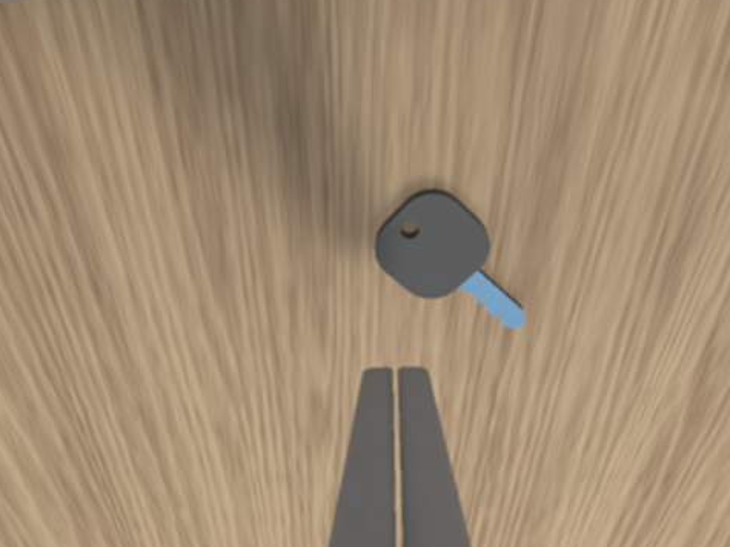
**Along the tool's pointing axis, how far past the tip is the key? (Unit: m)**
0.028 m

**Tell me how much farther the gripper must advance to line up with the surface at (377, 186). (Unit: m)**
0.033 m

**Is the key on the left or right of the gripper as seen in the photo?**
right

**How far away from the viewer does the surface at (683, 137) sit? (Unit: m)**
0.105 m

**Is the gripper pointing at the surface at (683, 137) tightly enough, meaning within 0.04 m? (yes/no)**
no

